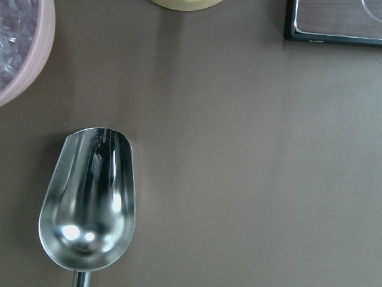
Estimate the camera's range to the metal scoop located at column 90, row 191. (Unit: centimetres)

29.3 cm

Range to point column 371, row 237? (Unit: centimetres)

34.9 cm

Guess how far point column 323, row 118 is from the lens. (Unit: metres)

0.327 m

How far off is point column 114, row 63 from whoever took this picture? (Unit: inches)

12.0 in

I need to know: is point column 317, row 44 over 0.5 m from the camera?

no

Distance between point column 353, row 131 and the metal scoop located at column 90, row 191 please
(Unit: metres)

0.311 m

